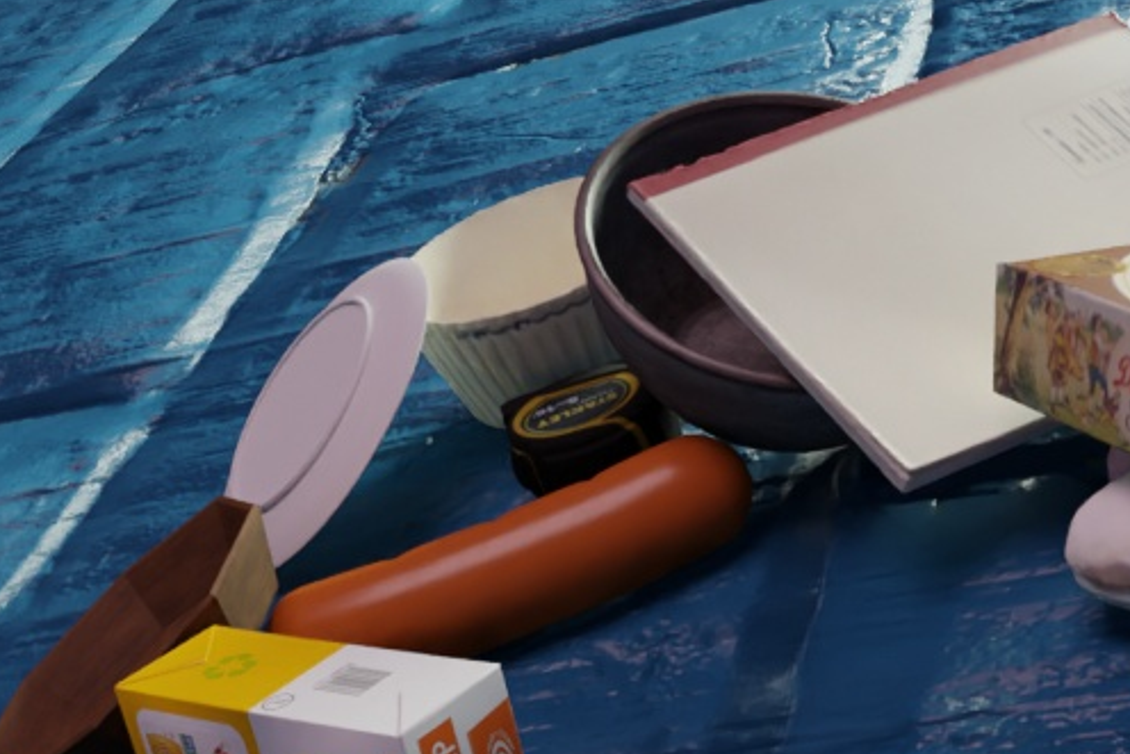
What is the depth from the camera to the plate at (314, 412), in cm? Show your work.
Edge pixels: (423, 268), (269, 553)
Actual span across the line of sight ≈ 12.0 cm
Apparent span = sqrt((423 - 269)^2 + (553 - 268)^2) = 324 px
Focal length ≈ 2090 px
Distance from the camera = focal length * actual span / apparent span = 2090 * 12.0 / 324 = 77.4 cm
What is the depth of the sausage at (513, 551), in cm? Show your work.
Edge pixels: (284, 634), (739, 454)
Actual span across the line of sight ≈ 15.6 cm
Apparent span = sqrt((739 - 284)^2 + (634 - 454)^2) = 489 px
Distance from the camera = focal length * actual span / apparent span = 2090 * 15.6 / 489 = 66.7 cm
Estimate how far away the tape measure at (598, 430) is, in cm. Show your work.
Edge pixels: (510, 461), (660, 402)
Actual span across the line of sight ≈ 5.7 cm
Apparent span = sqrt((660 - 510)^2 + (461 - 402)^2) = 161 px
Distance from the camera = focal length * actual span / apparent span = 2090 * 5.7 / 161 = 74.0 cm
